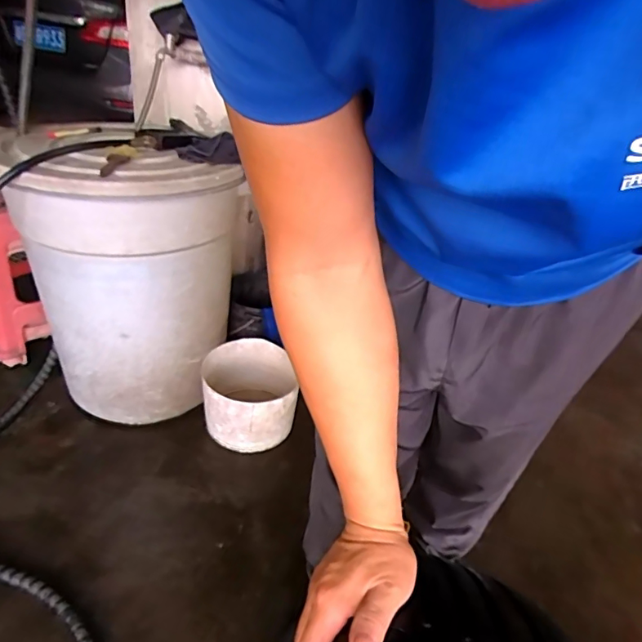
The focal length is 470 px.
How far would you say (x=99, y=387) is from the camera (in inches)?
50.69

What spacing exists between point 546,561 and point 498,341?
35.45 inches

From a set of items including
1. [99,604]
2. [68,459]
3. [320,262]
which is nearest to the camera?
[320,262]

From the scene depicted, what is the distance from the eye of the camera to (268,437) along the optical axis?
4.349 feet

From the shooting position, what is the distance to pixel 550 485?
1320mm

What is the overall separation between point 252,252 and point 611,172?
1.677 m

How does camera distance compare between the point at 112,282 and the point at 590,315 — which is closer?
the point at 590,315

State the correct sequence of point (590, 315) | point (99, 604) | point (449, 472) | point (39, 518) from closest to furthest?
1. point (590, 315)
2. point (449, 472)
3. point (99, 604)
4. point (39, 518)

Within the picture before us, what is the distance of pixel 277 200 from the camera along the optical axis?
31.5 centimetres

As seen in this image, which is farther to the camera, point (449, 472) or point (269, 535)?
point (269, 535)

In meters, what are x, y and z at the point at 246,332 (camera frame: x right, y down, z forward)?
(-0.243, 0.036, 1.547)

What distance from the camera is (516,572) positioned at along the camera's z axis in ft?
3.639

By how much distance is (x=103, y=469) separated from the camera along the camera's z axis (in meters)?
1.246

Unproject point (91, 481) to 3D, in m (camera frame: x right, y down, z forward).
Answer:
(-0.585, 0.408, 1.208)

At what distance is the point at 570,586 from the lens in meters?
1.091

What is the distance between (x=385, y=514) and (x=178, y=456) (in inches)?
40.89

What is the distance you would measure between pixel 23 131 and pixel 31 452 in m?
0.852

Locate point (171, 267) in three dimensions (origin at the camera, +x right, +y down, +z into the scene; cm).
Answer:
(-37.0, -13.3, 117.9)

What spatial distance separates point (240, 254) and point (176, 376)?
24.24 inches

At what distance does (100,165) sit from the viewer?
3.385 ft

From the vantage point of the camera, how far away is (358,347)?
37.0 cm

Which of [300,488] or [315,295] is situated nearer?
[315,295]

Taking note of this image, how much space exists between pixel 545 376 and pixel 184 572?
0.895 metres
